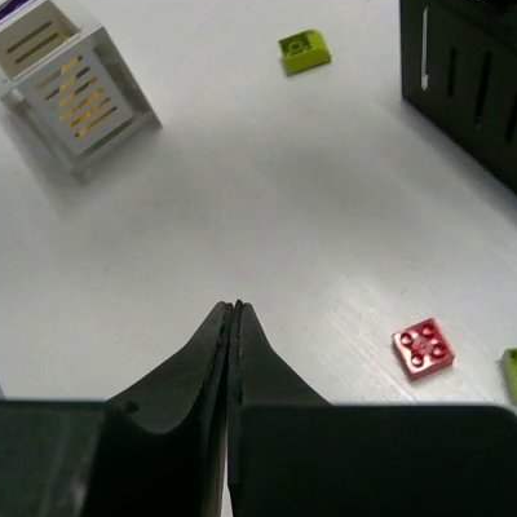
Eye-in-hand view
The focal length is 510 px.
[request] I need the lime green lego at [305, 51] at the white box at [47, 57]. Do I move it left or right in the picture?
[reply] left
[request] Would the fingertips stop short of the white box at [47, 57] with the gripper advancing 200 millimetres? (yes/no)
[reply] yes
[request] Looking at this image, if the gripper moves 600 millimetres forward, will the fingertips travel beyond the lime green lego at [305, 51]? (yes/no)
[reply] yes
